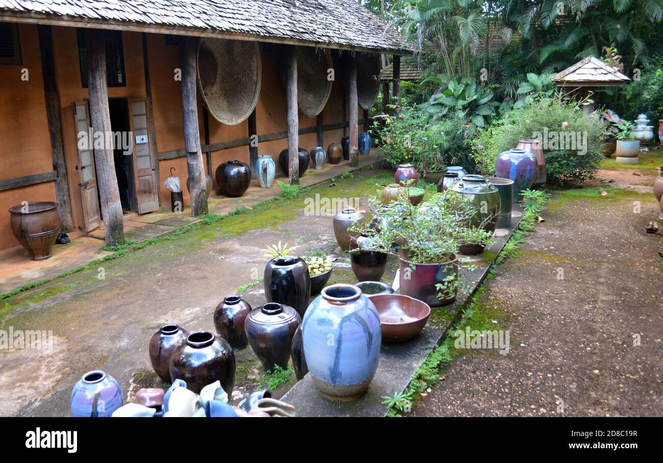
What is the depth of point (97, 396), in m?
3.369
